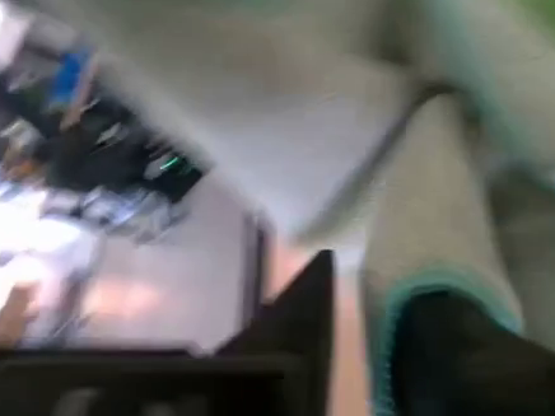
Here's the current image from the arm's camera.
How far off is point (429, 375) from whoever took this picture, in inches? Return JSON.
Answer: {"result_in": 2.9}
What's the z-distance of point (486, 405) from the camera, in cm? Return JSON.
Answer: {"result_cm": 5.4}
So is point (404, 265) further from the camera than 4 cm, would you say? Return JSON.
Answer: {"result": true}
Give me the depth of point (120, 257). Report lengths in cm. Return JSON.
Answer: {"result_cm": 393.6}
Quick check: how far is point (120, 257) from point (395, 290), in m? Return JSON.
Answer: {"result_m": 4.128}
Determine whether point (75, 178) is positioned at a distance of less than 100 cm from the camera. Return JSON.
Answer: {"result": true}
